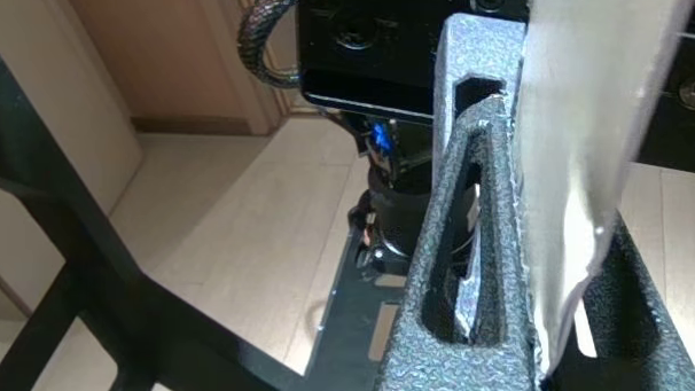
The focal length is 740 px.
Q1. Determine whether the spot at (109, 52) is located at a distance greater than 0.6m from the camera.
A. No
B. Yes
A1. B. Yes

Q2. What's the z-distance of the spot at (118, 80) from the camera?
A. 1.48m
B. 2.83m
A2. A. 1.48m

Q3. What is the distance between the camera and the spot at (197, 178)?
A. 1.45m
B. 2.92m
C. 0.35m
D. 0.72m
A3. A. 1.45m

Q4. Q: distance between the spot at (109, 52) and the spot at (138, 173)?
A. 0.24m
B. 0.13m
A4. A. 0.24m

Q5. How far off is the spot at (147, 61) from the spot at (118, 80)?
A. 0.09m
B. 0.13m
C. 0.30m
D. 0.20m
A5. A. 0.09m

Q6. How far does the spot at (123, 32) sit from the spot at (197, 178)?
A. 0.08m
B. 0.16m
C. 0.30m
D. 0.04m
A6. C. 0.30m

Q7. Can you tell if the spot at (123, 32) is more than 0.66m away from the camera?
A. Yes
B. No
A7. A. Yes

